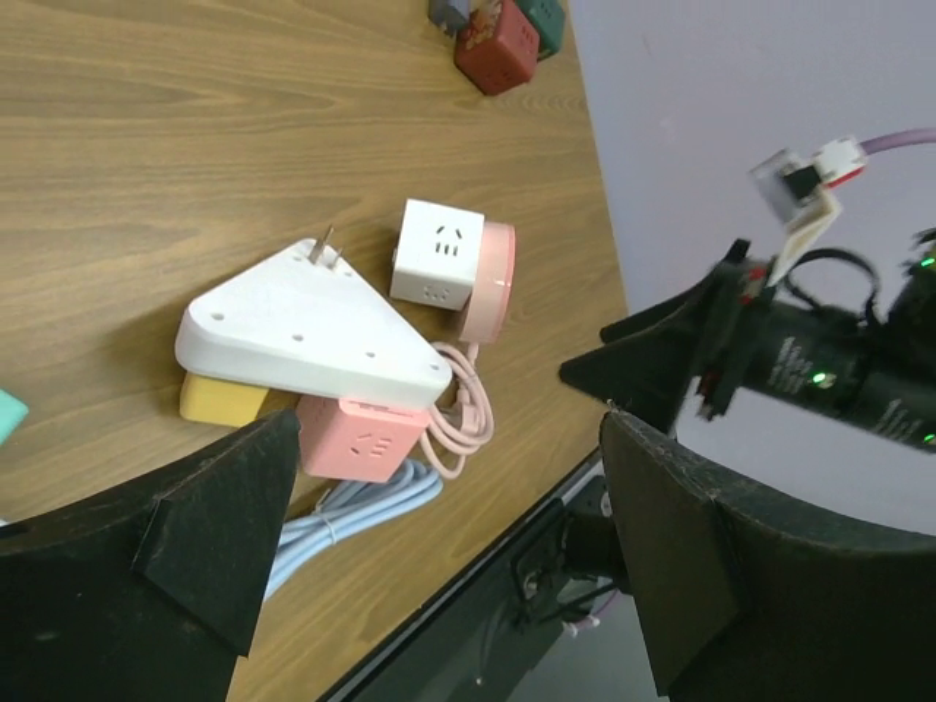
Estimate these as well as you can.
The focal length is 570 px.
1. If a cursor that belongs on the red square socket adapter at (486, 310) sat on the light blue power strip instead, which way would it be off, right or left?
left
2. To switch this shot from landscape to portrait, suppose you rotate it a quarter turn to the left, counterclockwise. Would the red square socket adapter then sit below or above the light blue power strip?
above
